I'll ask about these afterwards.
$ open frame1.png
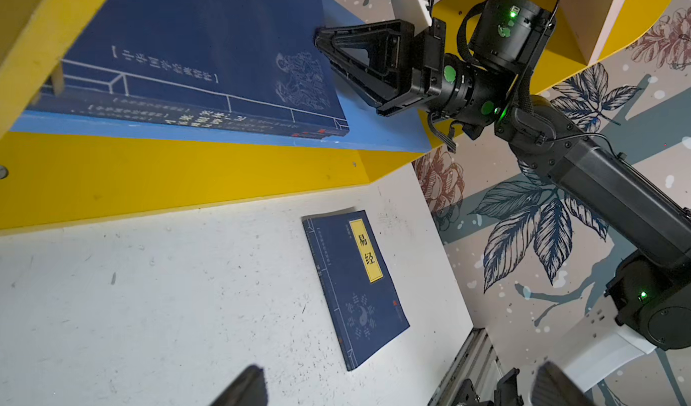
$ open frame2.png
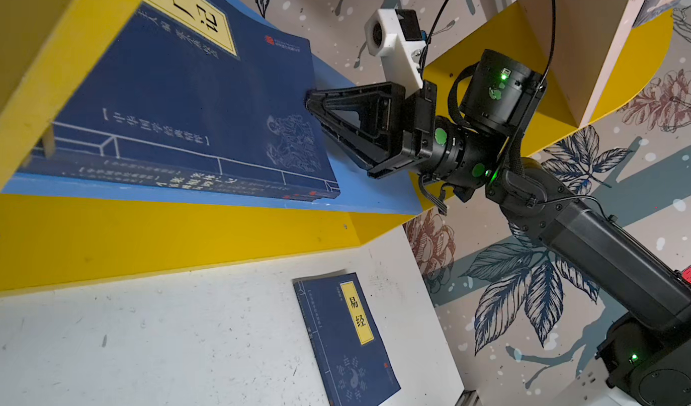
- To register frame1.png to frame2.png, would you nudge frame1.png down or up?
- down
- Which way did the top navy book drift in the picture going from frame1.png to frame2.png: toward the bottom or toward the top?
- toward the bottom
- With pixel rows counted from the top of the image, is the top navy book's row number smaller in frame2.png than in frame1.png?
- no
